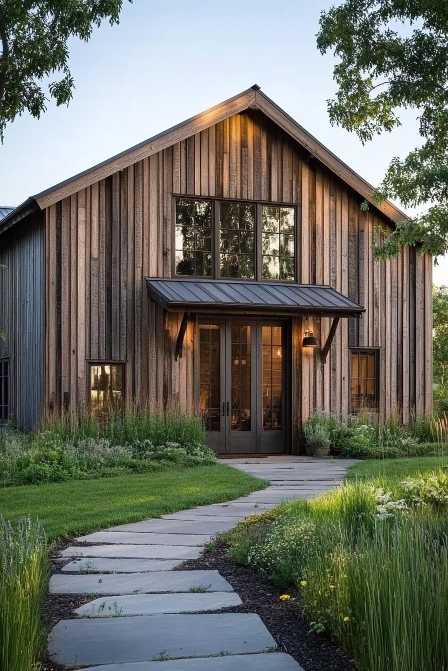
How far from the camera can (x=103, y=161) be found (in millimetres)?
13625

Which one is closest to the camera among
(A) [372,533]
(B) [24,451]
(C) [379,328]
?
(A) [372,533]

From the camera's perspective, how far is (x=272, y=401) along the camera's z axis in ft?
48.8

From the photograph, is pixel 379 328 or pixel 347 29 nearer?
pixel 347 29

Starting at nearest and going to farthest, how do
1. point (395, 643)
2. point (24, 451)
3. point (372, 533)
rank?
1. point (395, 643)
2. point (372, 533)
3. point (24, 451)

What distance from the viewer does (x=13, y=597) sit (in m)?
3.49

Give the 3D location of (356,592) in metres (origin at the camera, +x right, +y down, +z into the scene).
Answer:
(0.60, 1.16, 3.74)

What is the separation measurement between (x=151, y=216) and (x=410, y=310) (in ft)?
18.2

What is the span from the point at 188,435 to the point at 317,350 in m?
3.38

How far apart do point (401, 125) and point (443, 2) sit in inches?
88.8

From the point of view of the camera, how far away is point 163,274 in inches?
558

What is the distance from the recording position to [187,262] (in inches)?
571

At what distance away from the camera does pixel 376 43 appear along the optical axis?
12836 millimetres

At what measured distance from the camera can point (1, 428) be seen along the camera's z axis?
16.0 metres

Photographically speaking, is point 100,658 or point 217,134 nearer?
point 100,658

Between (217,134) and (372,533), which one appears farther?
(217,134)

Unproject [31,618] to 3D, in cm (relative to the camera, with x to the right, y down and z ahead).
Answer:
(-82, 121, 354)

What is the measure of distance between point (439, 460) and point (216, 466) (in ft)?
10.4

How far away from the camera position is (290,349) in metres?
14.9

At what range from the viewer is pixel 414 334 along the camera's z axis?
53.4 feet

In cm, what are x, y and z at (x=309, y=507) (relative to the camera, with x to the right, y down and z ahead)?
(65, 130, 625)

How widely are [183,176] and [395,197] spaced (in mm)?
3674

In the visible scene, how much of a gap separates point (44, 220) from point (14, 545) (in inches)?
389
